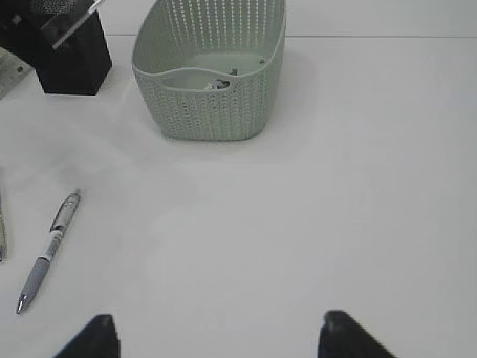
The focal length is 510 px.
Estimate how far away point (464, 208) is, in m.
0.48
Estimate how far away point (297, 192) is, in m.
0.51
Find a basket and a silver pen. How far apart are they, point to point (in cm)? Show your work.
Basket: at (208, 58), depth ~ 68.8 cm
Silver pen: at (65, 213), depth ~ 51.1 cm
Difference across the image ~ 25.0 cm
Depth difference = 68.8 - 51.1 = 17.7 cm
Total distance = sqrt(difference across the image**2 + depth difference**2) = sqrt(25.0**2 + 17.7**2) = 30.6 cm
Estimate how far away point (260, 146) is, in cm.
56.6
